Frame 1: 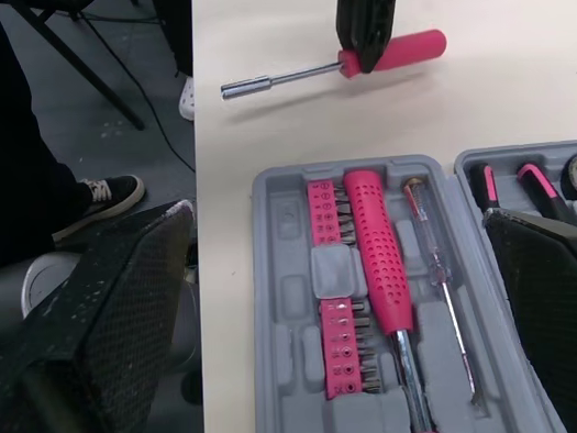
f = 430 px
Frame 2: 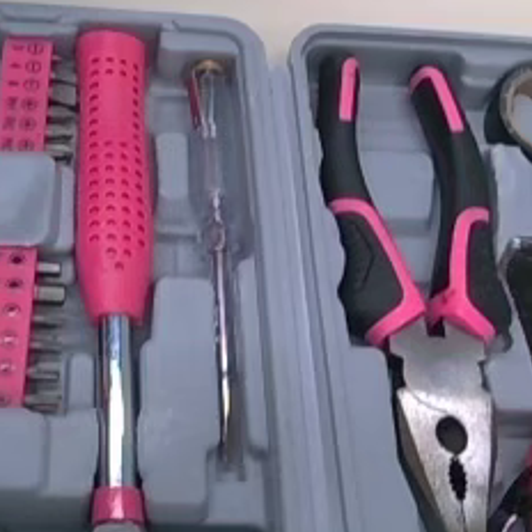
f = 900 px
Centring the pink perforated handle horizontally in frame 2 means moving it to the right.
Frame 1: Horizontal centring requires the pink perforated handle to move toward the left.
